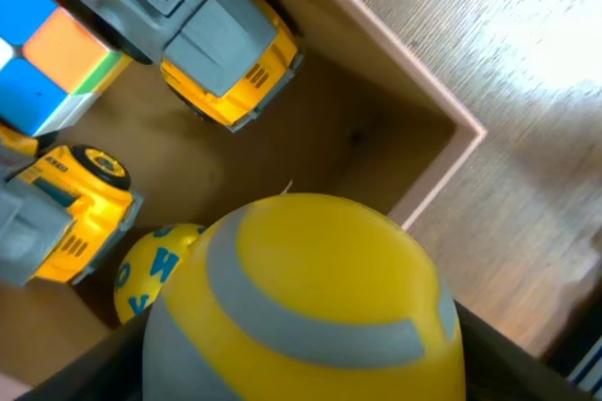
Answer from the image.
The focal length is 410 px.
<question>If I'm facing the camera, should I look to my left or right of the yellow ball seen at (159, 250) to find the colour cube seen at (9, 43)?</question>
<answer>Right.</answer>
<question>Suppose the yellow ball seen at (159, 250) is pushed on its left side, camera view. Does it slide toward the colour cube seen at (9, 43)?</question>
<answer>No.</answer>
